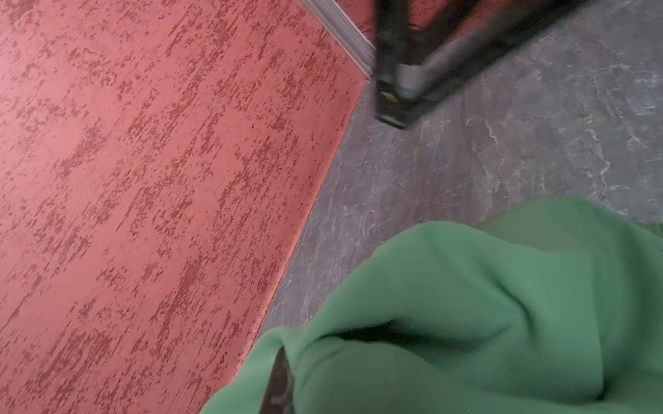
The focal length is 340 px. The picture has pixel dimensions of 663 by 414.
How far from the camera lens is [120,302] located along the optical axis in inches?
16.29

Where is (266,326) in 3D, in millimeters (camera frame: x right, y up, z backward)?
(-96, -158, -501)

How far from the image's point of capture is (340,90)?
2.212 ft

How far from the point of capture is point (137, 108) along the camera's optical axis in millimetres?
424

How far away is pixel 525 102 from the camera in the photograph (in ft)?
1.257

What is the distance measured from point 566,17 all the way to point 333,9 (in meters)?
0.643

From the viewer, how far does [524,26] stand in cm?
9.1

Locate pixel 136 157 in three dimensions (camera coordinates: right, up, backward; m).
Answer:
(-0.261, 0.061, -0.424)

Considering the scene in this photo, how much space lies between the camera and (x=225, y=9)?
0.515m

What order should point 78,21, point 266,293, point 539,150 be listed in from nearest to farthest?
point 539,150 < point 78,21 < point 266,293

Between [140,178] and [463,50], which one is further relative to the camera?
[140,178]

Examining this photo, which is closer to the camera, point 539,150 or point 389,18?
point 389,18

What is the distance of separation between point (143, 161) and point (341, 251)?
0.289m

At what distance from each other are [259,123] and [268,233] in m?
0.170

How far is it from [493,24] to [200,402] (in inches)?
21.21

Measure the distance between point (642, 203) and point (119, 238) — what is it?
0.513m

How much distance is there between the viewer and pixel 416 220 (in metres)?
0.408

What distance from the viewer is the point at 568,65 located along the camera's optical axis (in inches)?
14.61

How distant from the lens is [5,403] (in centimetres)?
34.3

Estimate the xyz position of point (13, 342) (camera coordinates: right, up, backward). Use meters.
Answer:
(-0.339, -0.135, -0.346)

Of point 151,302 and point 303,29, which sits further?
point 303,29

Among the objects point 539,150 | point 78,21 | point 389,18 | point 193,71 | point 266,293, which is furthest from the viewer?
point 266,293

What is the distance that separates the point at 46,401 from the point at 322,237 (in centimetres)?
37.0
